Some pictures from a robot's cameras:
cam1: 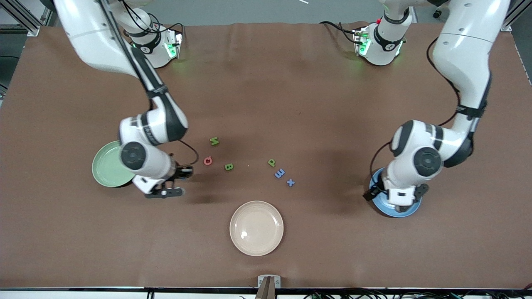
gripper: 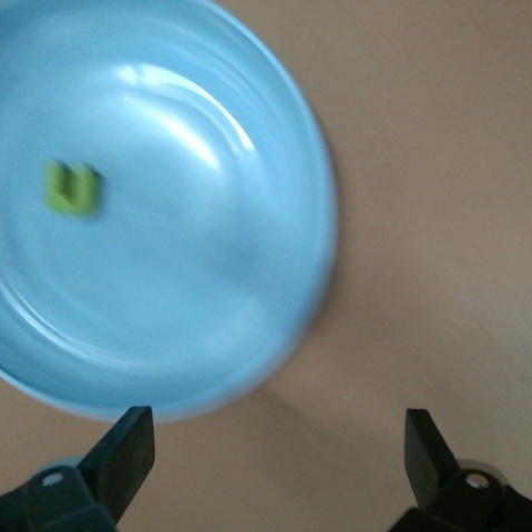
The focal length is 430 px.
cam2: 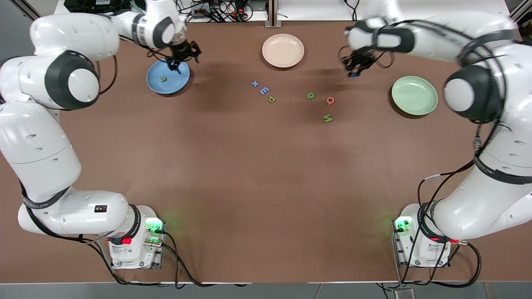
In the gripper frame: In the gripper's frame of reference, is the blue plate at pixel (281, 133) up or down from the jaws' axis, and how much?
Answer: The vertical component of the blue plate at pixel (281, 133)'s offset from the gripper axis, in the wrist image, is 12.1cm up.
